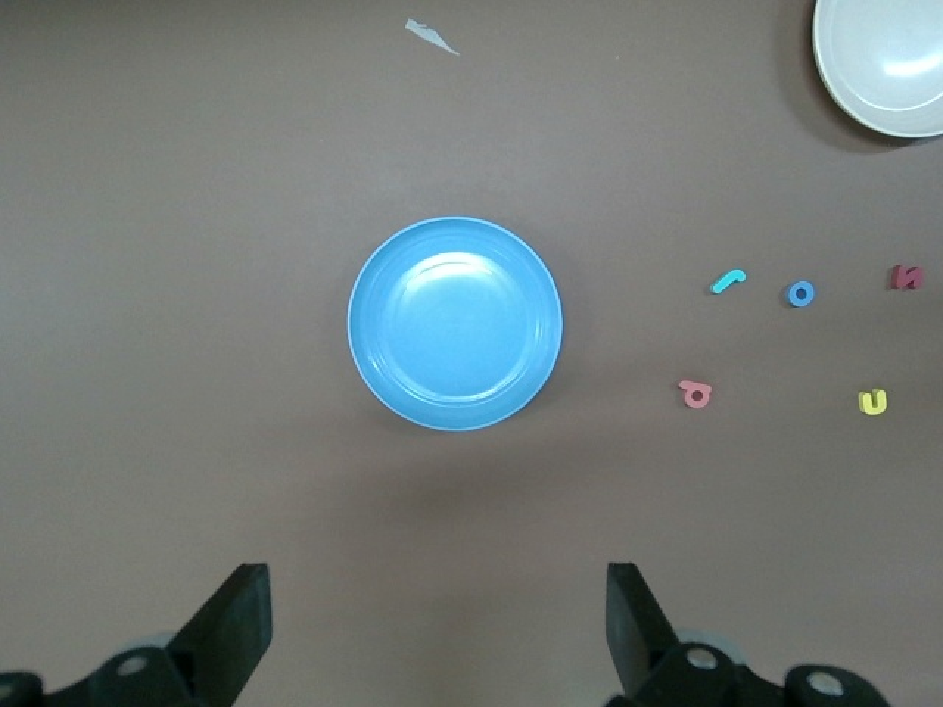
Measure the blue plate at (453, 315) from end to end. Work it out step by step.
Actual span ≈ 19.7 cm
Edges: (348, 323), (562, 323)
Span in pixels = 562 - 348 = 214 px
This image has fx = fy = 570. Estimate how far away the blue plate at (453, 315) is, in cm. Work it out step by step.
Distance = focal length × actual span / span in pixels = 570 × 19.7 / 214 = 52.5 cm
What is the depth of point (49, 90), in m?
0.509
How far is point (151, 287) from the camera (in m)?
0.536
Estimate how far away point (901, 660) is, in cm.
61.2
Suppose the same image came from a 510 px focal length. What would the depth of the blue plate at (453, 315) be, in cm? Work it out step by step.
Distance = focal length × actual span / span in pixels = 510 × 19.7 / 214 = 46.9 cm
